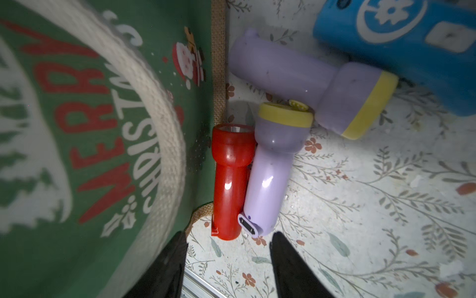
<question>The red flashlight: how far above or below the gripper axis, as the wrist camera sees it? Answer in cm. No need to be exact. Don't use digits.</question>
<answer>two centimetres up</answer>
<question>In gripper-forward terms, how far away is the red flashlight from the tips? Answer in cm. No need to be exact. Don't use digits.</question>
<answer>seven centimetres</answer>
